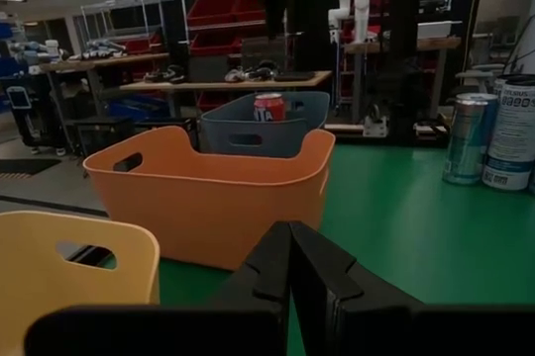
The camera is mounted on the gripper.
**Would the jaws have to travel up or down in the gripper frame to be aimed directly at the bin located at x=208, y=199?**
down

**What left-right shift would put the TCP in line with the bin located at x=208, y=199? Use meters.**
0.058 m to the left

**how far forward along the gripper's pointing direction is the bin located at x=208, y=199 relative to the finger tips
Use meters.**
0.196 m

